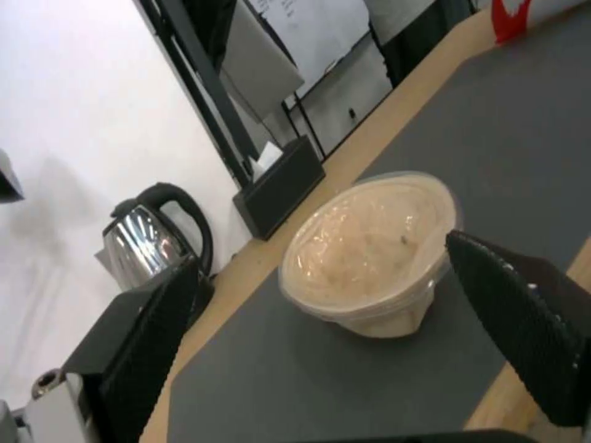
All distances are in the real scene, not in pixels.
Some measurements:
Q: Pixel (92,95) to pixel (329,60), how far? No need to be exact.
A: 240 centimetres
Q: how much farther is pixel (206,67) compared to pixel (475,380)
No need to be exact.
A: 64 centimetres
Q: Need depth of pixel (329,60) from the camera. No need to be exact.
A: 273 centimetres
Q: Of the two, pixel (331,62) and pixel (92,95), which one is farther back?
A: pixel (331,62)
